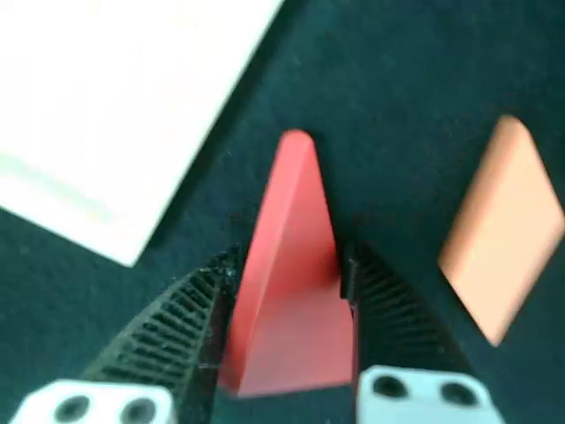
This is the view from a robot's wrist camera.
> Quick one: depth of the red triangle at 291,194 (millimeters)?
107 mm
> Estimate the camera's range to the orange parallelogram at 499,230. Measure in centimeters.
12 cm
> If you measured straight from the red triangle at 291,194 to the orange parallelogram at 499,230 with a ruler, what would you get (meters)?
0.06 m
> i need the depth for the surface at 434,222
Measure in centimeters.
12 cm
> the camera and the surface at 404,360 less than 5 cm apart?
no
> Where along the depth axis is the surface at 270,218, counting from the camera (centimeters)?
11 cm
